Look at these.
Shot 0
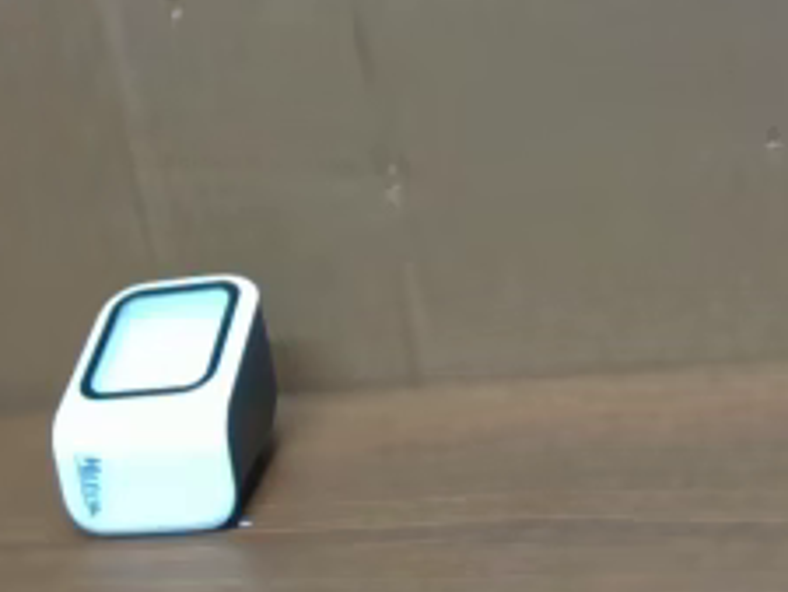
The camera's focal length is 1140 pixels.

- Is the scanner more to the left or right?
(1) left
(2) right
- (1) left
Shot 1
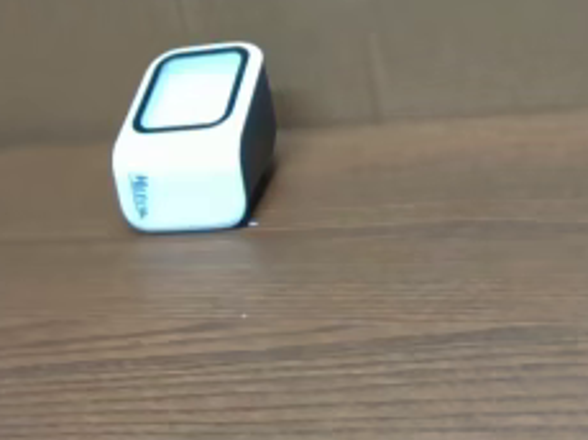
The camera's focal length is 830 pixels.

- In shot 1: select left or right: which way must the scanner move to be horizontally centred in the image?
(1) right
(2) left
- (1) right
